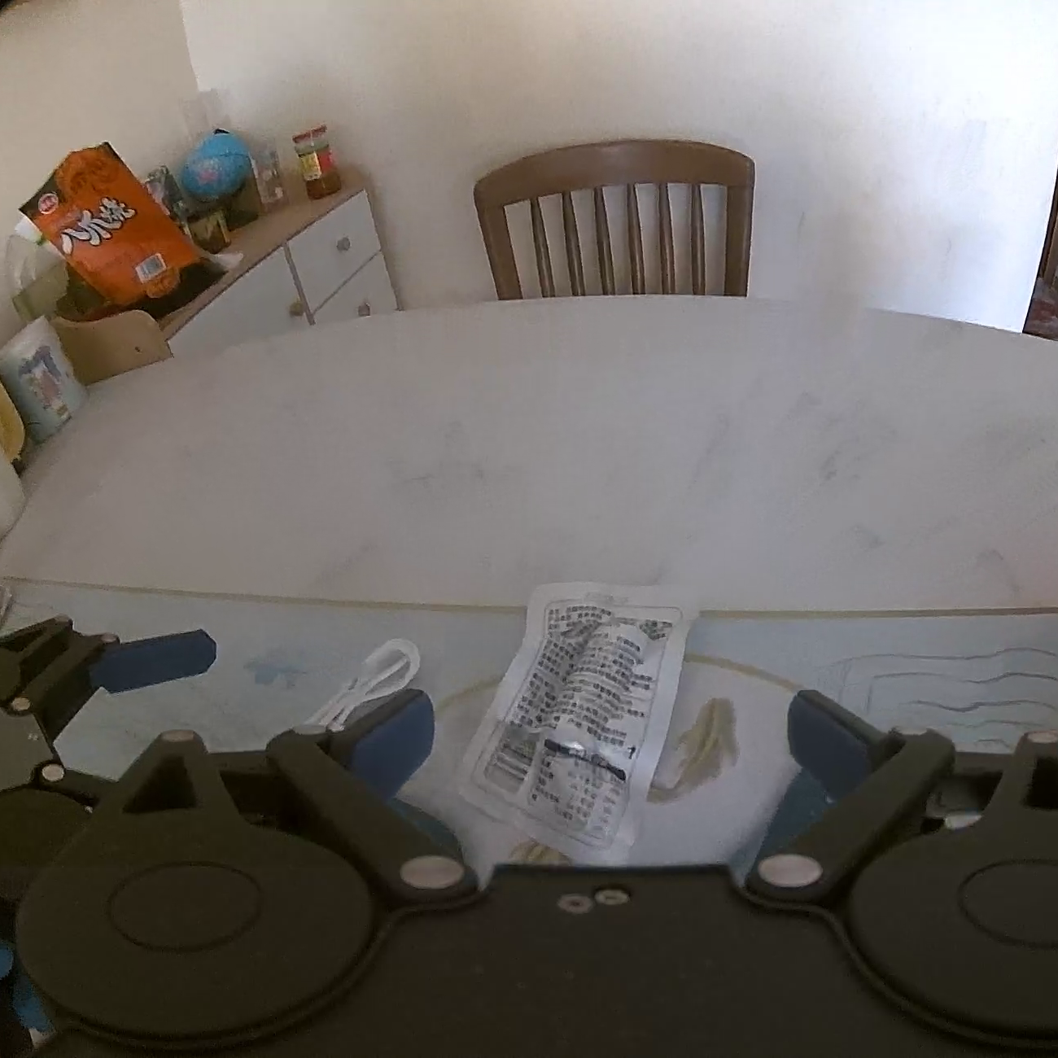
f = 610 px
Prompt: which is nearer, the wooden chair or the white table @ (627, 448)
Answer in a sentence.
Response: For the wooden chair versus the white table, closer to the camera is the white table.

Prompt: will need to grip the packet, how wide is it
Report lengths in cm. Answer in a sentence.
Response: The span of the packet from edge to edge is 6.2cm.

